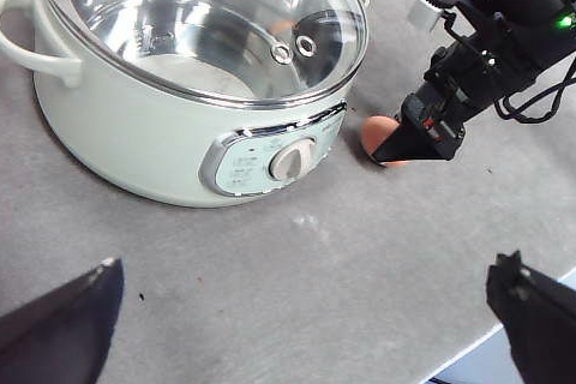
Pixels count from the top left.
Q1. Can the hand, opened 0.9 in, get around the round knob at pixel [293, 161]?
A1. No

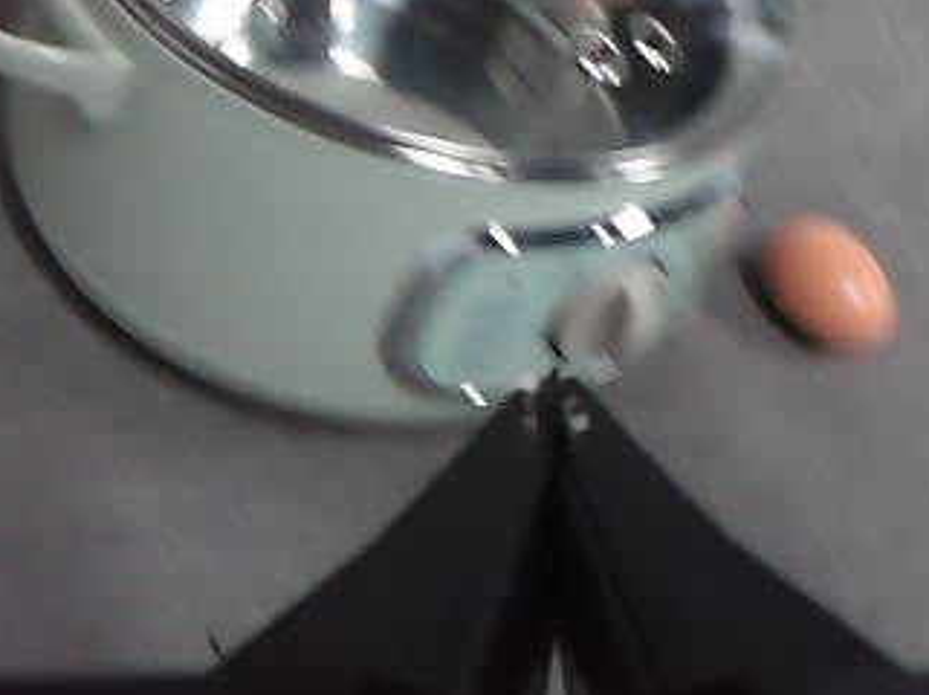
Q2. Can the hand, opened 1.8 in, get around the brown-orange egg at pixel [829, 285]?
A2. No

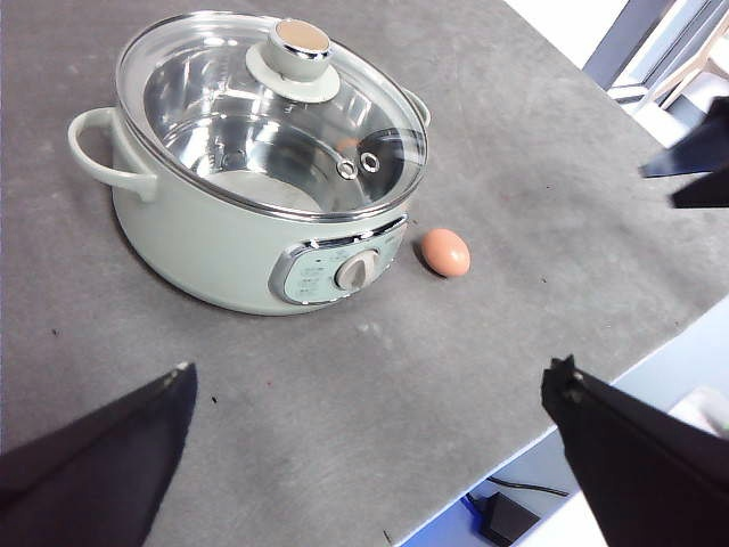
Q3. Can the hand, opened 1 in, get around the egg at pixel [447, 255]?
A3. No

